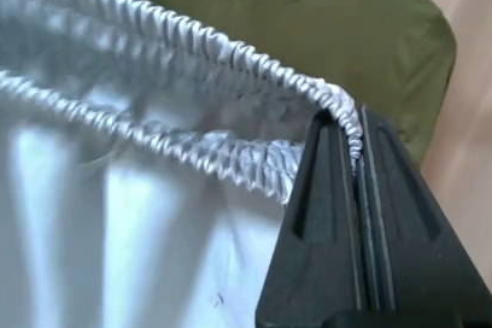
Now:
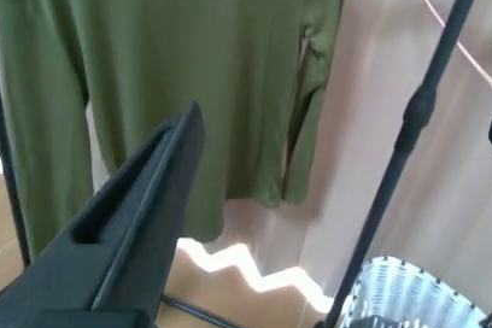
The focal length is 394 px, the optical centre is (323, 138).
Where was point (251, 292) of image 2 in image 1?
out of view
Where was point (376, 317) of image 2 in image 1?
out of view
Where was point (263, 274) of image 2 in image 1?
out of view
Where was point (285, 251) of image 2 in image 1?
out of view
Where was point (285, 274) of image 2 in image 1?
out of view
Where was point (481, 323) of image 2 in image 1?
out of view
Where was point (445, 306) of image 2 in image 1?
out of view
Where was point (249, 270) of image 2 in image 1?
out of view
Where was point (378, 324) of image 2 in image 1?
out of view
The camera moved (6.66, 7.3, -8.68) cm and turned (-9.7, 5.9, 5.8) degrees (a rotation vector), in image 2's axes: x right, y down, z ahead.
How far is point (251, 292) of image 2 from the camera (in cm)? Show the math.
Same point in image 1: out of view, so can't triangulate
Depth by eye ≈ 103.1 cm
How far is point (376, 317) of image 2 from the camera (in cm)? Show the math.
Same point in image 1: out of view, so can't triangulate
Depth by eye ≈ 79.6 cm
